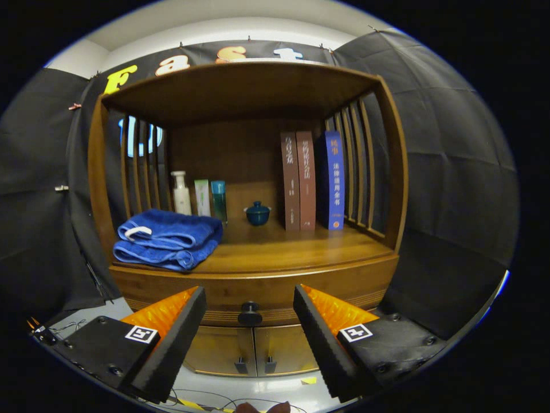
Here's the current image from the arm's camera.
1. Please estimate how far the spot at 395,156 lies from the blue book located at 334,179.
173 mm
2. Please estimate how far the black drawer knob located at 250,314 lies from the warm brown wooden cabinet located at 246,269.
78 mm
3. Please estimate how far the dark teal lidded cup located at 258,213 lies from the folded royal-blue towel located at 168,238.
252 mm
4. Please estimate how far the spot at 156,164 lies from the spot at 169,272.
369 mm
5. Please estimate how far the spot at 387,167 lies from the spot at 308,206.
641 mm
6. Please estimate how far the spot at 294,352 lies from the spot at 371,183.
468 mm
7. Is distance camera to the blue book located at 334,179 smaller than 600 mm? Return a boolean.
True
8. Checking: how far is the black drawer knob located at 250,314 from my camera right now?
222 mm
